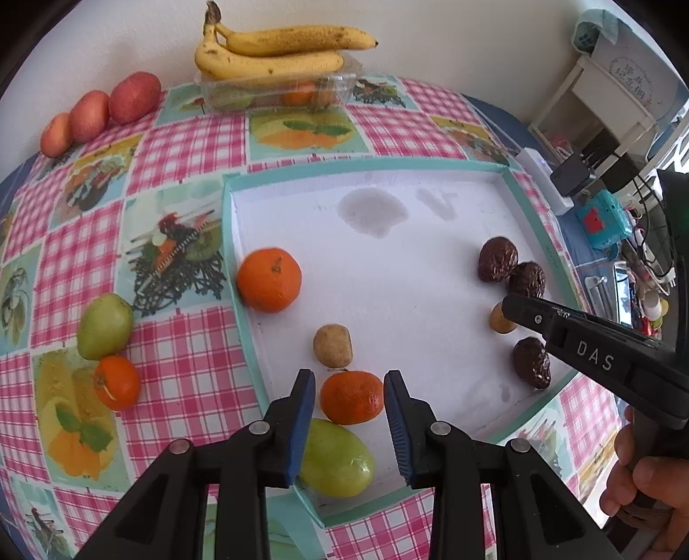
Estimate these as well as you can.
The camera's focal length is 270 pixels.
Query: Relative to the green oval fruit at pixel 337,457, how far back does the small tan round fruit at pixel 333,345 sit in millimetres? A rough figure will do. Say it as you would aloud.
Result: Thirty-five millimetres
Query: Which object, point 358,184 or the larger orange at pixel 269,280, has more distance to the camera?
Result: Point 358,184
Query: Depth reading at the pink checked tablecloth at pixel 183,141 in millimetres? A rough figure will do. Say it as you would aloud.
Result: Two hundred eighteen millimetres
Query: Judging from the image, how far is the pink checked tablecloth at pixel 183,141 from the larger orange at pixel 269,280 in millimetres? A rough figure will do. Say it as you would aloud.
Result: Two hundred eight millimetres
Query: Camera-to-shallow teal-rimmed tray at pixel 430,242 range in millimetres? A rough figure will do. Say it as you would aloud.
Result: Two hundred sixteen millimetres
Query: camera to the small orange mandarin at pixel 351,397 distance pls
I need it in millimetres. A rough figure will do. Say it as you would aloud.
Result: One hundred twenty-eight millimetres
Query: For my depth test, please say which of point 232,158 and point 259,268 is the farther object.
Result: Point 232,158
